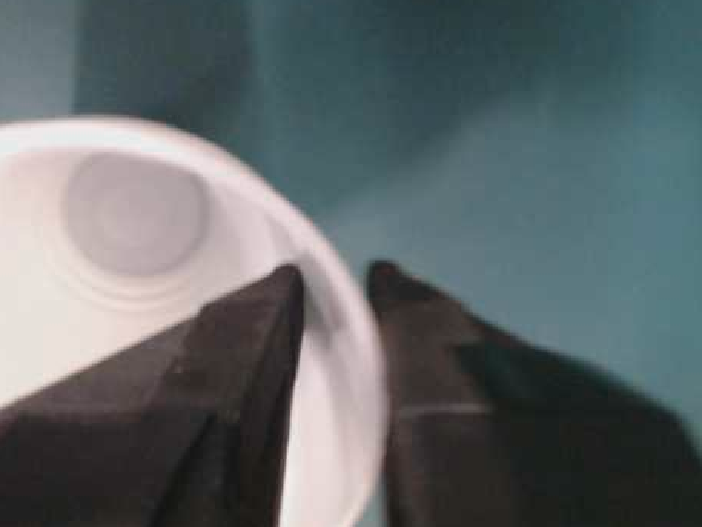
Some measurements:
(1) Tell me if the spot at <174, 254> is beyond 4 inches from the camera. Reply YES or NO.
Solution: YES
(2) In this picture, how far from the camera is the spot at <395, 17>? In inches, please. Tell me briefly.
Solution: Depth: 7.2 inches.
(3) From the camera's point of view, is the spot at <500, 29> more than 14 inches away? Reply YES or NO.
Solution: NO
